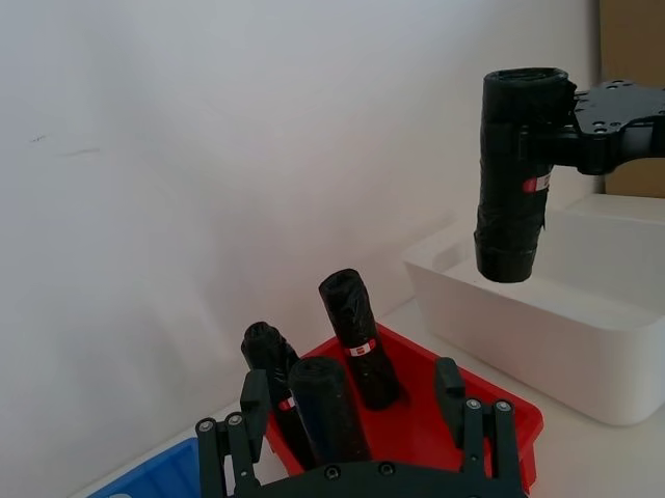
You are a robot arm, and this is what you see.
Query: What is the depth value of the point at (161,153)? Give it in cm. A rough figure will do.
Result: About 45 centimetres from the camera.
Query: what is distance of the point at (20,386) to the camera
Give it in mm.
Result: Estimated at 420 millimetres.
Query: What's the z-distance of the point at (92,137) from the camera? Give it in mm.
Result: Its depth is about 417 millimetres.
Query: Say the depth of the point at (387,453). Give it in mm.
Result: Estimated at 400 millimetres.
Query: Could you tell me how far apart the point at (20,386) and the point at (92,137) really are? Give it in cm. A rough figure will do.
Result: Roughly 27 centimetres.
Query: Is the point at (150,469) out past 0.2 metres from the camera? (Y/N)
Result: Y
